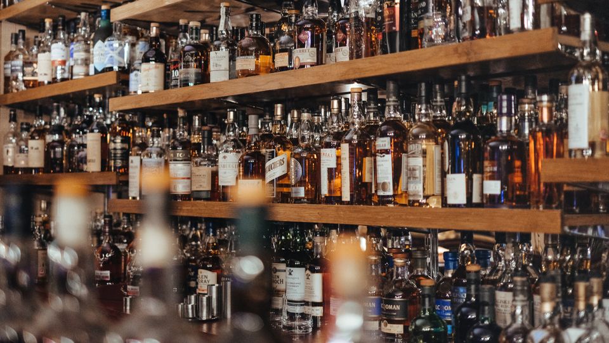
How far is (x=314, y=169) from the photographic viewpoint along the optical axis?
2.09m

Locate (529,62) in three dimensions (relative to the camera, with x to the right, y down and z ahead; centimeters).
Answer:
(53, -26, 160)

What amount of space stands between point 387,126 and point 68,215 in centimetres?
91

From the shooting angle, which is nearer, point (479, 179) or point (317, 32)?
point (479, 179)

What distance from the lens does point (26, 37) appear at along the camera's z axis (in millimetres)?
3547

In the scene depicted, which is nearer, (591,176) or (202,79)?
(591,176)

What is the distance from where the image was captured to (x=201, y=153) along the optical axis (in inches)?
97.6

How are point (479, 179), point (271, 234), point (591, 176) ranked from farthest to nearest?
1. point (271, 234)
2. point (479, 179)
3. point (591, 176)

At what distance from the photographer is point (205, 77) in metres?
2.46

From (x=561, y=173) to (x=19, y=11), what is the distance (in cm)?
278

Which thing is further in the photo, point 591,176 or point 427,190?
point 427,190

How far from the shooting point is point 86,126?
3203 millimetres

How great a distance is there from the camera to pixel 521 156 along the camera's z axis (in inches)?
63.1

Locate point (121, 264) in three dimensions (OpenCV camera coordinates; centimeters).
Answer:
(-80, 41, 299)

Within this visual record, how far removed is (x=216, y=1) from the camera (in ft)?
7.97

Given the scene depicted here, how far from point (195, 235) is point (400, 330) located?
3.97 feet

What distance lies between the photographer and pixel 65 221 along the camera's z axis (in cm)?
189

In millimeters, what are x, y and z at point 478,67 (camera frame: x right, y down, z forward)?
(424, -255, 1667)

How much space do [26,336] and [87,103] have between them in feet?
3.75

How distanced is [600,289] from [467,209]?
33 centimetres

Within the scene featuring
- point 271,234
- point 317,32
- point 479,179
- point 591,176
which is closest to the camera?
point 591,176

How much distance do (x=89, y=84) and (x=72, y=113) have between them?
84 centimetres

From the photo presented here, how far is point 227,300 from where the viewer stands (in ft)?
7.36
